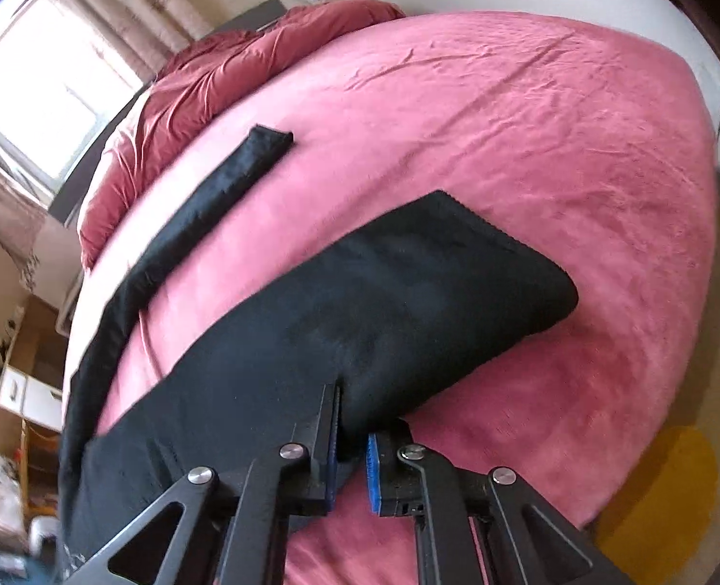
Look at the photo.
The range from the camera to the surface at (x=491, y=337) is 11.7 cm.
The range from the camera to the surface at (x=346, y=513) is 12.5 cm.
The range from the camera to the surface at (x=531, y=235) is 16.4 cm.
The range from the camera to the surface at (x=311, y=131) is 35.7 cm.
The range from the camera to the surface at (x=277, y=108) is 50.9 cm.
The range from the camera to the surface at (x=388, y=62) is 41.7 cm.
